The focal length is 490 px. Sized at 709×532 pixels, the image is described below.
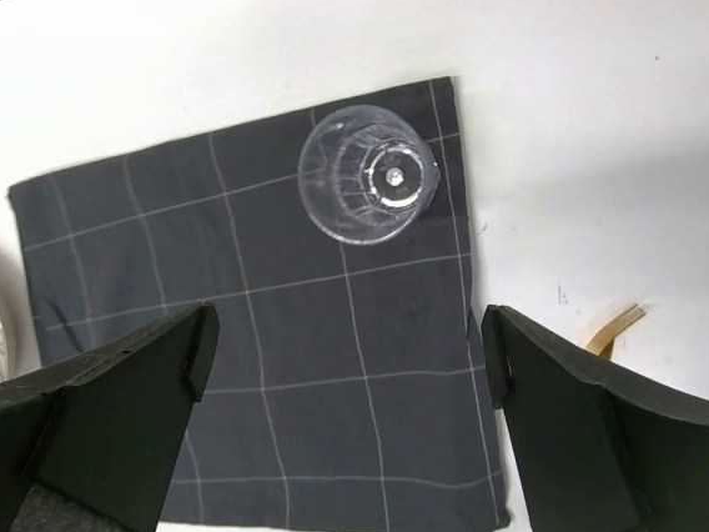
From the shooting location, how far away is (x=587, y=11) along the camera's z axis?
0.314 metres

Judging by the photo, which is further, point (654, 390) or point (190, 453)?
point (190, 453)

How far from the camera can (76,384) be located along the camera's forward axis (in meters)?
0.087

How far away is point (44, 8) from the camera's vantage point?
46.8cm

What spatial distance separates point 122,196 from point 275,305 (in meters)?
0.186

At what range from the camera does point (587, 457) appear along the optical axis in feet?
0.278

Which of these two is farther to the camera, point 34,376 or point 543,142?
point 543,142

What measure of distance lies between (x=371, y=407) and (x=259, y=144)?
0.241m

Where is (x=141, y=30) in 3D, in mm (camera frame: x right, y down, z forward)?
(-191, -211, 434)

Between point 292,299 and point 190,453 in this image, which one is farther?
point 190,453

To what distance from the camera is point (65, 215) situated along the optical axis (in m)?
0.498

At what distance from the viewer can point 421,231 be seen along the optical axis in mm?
376

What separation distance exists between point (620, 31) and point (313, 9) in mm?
223

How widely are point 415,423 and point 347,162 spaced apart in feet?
0.704

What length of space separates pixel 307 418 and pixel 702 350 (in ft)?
1.013

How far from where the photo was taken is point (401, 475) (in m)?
0.410

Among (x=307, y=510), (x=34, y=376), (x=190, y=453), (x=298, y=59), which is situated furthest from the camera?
(x=190, y=453)

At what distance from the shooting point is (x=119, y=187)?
18.45 inches

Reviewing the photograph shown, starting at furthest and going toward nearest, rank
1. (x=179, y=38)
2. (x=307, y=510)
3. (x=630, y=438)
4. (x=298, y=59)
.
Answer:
(x=307, y=510) > (x=179, y=38) > (x=298, y=59) > (x=630, y=438)

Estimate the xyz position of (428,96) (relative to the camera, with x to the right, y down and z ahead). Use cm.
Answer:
(5.5, -12.5, 35.6)

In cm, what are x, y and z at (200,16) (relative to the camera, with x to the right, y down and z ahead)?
(-13.2, -21.2, 41.2)

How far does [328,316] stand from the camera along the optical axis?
415mm

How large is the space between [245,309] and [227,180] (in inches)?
4.52
